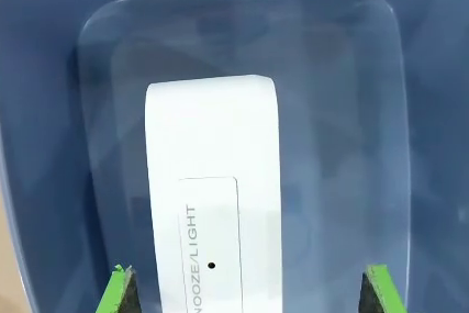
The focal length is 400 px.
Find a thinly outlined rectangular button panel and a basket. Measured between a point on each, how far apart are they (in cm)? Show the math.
Thinly outlined rectangular button panel: at (212, 256), depth ≈ 14.1 cm
Basket: at (24, 116), depth ≈ 13.7 cm
Difference across the image ≈ 8.9 cm
Depth difference = 14.1 - 13.7 = 0.4 cm
Distance = √(difference across the image² + depth difference²) = √(8.9² + 0.4²) = 8.9 cm
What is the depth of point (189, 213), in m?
0.139
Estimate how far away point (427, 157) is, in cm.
20.1
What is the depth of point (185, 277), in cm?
14.2
